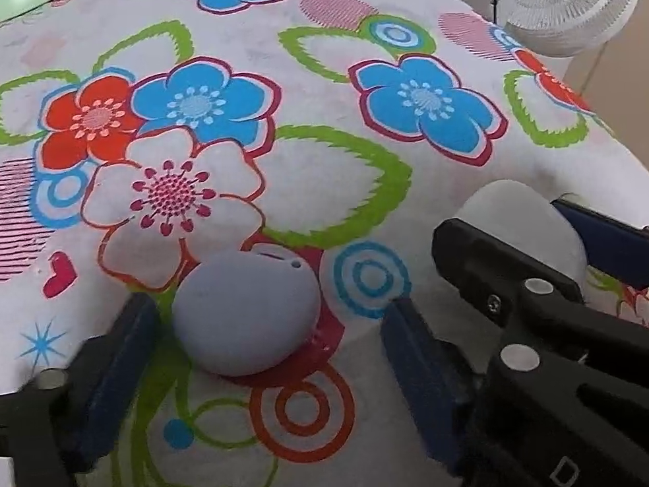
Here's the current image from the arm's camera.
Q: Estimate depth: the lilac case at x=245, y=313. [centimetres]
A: 11.4 cm
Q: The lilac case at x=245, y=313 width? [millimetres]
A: 45 mm
